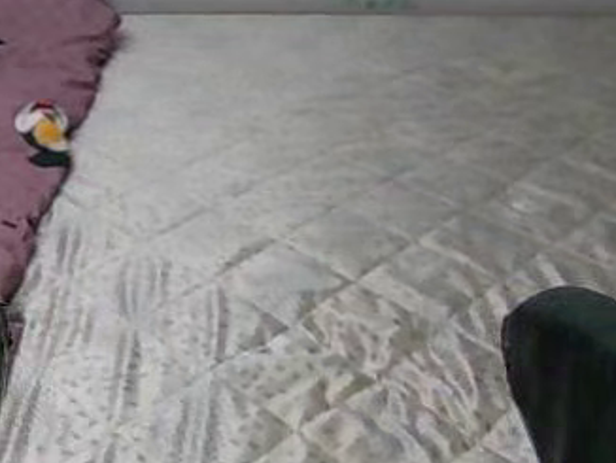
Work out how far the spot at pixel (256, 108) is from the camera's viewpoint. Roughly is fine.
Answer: 105 centimeters
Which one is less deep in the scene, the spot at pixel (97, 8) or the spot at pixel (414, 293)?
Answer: the spot at pixel (414, 293)
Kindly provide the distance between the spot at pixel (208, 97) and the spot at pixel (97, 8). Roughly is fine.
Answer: 27 centimeters
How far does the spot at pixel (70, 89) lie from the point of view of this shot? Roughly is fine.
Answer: 102 centimeters
